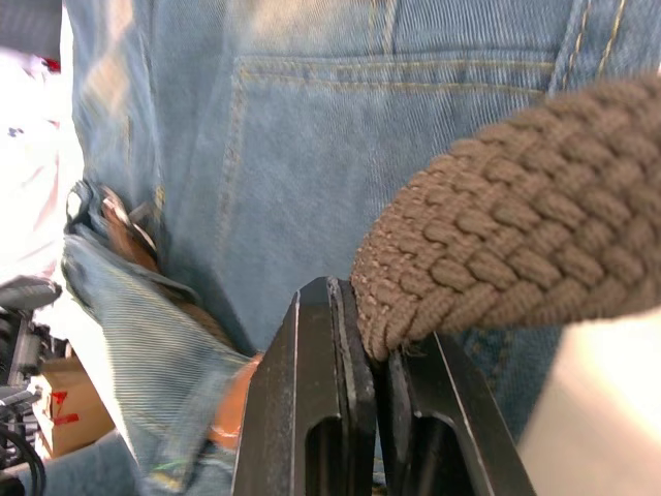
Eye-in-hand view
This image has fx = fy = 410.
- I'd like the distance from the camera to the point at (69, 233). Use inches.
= 12
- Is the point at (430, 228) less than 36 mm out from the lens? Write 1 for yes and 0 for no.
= 0
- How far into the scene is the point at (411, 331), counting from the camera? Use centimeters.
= 6
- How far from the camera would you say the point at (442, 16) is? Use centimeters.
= 12
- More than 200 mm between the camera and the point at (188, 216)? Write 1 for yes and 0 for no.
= 1
